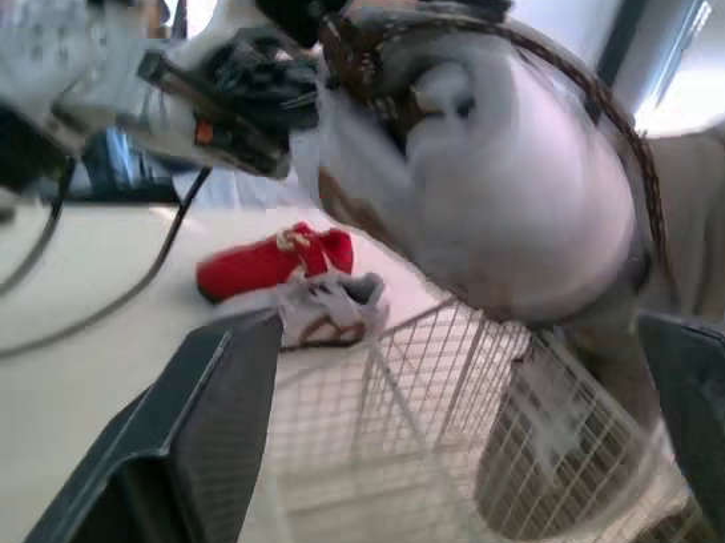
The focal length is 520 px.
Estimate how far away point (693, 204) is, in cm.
18.3
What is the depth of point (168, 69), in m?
0.201
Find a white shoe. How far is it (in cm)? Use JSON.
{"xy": [333, 310], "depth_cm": 48.2}
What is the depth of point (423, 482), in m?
0.388
